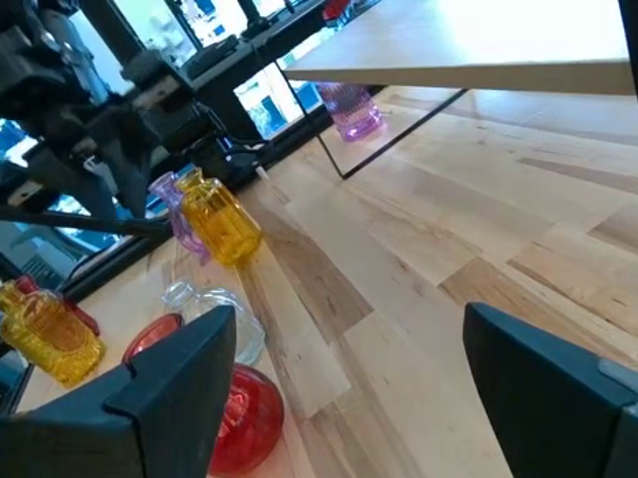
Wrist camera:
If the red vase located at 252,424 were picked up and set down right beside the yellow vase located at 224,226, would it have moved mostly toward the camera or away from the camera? Away from the camera
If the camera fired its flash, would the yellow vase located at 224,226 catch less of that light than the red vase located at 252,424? Yes
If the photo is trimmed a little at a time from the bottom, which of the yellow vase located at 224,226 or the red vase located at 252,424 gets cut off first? The red vase
